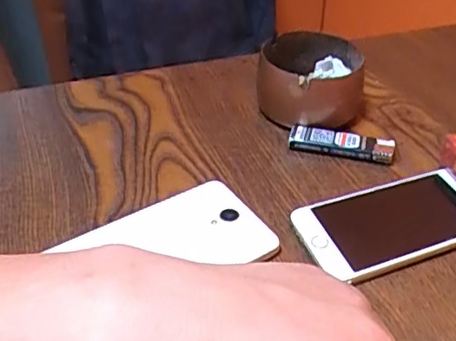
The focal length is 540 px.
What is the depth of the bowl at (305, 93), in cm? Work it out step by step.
Endpoints: (256, 79), (364, 79)
Actual span ≈ 9.0 cm
Apparent span = 364 - 256 = 108 px
Depth = focal length * actual span / apparent span = 540 * 9.0 / 108 = 45.0 cm
